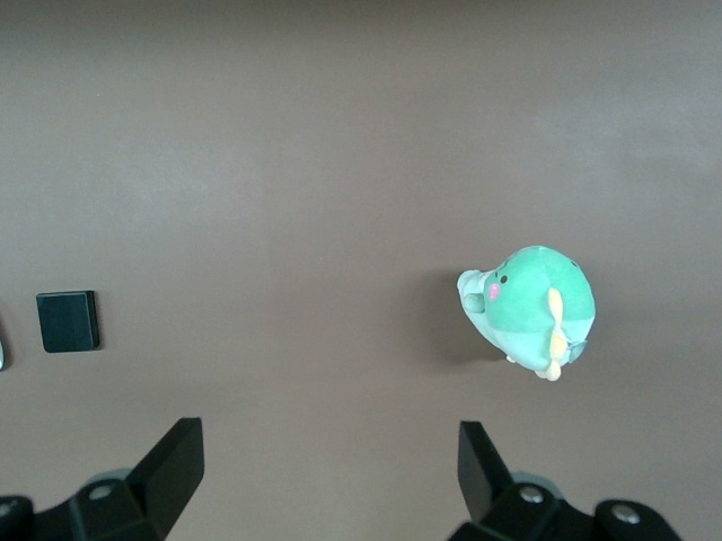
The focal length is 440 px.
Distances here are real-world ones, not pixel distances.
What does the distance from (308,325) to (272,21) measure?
40.1cm

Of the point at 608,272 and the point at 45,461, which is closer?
the point at 608,272

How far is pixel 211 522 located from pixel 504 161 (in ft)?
2.178

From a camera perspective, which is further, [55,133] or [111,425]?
[111,425]

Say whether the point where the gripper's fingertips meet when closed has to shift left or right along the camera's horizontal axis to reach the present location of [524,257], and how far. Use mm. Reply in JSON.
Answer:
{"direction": "right", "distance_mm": 168}

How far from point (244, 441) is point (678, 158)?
2.295 ft

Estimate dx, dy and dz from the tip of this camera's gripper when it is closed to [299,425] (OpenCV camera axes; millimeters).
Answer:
(-81, 158, 456)

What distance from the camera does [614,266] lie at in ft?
1.882

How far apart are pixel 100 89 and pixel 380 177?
393 mm

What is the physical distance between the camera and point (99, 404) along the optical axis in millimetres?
629

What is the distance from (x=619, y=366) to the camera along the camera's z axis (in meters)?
0.589

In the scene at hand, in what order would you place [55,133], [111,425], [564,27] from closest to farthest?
[564,27] < [55,133] < [111,425]

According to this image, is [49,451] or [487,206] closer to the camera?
[487,206]

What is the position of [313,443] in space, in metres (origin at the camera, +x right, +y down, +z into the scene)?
(-0.073, 0.245, 0.622)

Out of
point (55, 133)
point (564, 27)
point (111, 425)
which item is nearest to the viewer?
point (564, 27)

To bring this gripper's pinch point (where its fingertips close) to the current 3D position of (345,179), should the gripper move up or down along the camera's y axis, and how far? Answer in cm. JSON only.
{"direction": "up", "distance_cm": 18.2}

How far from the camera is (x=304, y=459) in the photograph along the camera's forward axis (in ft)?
2.052

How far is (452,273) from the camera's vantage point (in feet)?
1.918

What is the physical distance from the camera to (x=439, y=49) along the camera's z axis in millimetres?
553

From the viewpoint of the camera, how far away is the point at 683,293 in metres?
0.574

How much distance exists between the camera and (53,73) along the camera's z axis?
0.579 metres

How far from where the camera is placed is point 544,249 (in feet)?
1.393

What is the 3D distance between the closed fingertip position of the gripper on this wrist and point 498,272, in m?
0.325

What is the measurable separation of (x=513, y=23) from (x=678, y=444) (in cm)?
60.7

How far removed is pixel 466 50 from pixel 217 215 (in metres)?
0.390

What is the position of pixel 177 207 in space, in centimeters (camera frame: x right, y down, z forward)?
(-25.3, -8.8, 59.2)

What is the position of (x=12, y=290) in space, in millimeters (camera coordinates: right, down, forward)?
(-499, 26, 615)
